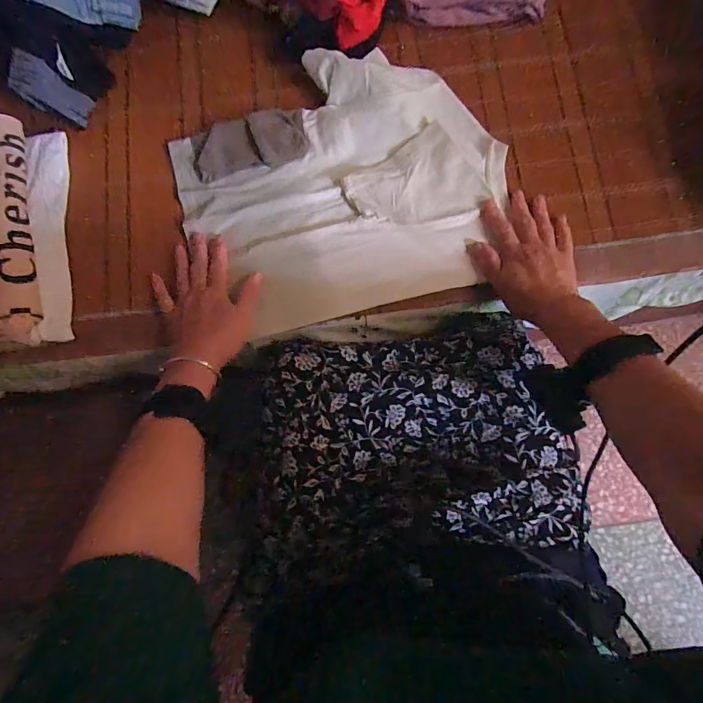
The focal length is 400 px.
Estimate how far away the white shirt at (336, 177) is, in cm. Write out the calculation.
Edges: (176, 189), (506, 189)
Actual span ~ 40.9 cm
Apparent span = 506 - 176 = 330 px
Distance from the camera = focal length * actual span / apparent span = 400 * 40.9 / 330 = 49.6 cm
